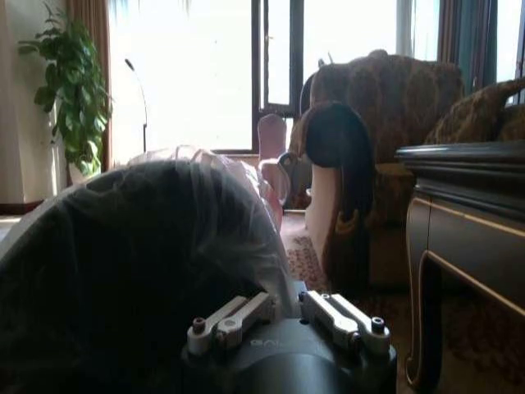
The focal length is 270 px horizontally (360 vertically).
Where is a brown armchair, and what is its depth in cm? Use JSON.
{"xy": [399, 94], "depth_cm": 165.5}
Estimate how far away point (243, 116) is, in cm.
388.4
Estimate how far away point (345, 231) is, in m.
1.194
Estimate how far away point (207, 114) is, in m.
3.853
